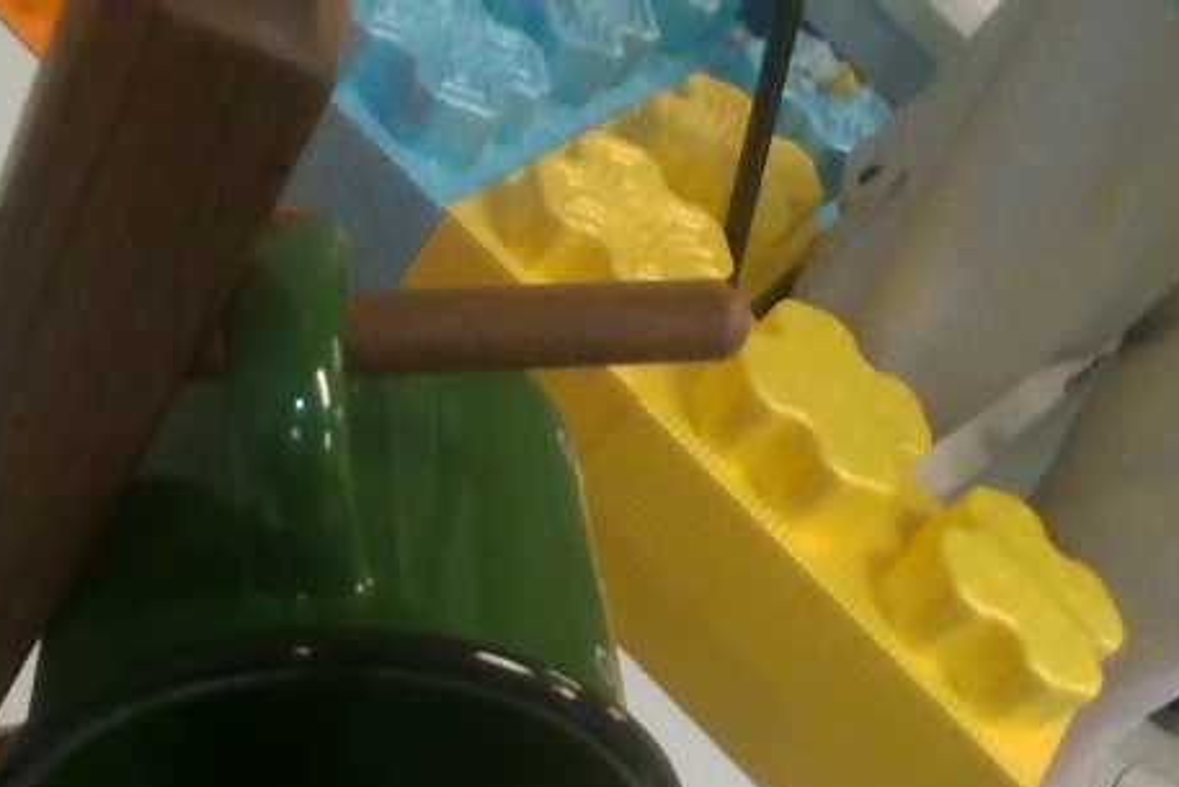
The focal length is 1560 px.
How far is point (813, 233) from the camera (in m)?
1.007
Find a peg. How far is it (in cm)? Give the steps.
Location: (550, 321)
Endpoints: (346, 333), (748, 320)
Apparent size = √((748 − 346)² + (333 − 320)²) = 402 px
Real size ≈ 4.3 cm
Depth = focal length × real size / apparent size = 1560 × 4.3 / 402 = 16.7 cm
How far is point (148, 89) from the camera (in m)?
0.135
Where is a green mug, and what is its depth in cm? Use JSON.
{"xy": [346, 648], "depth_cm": 16.5}
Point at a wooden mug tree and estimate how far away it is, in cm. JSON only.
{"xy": [37, 517], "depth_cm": 17.8}
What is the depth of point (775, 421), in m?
0.827
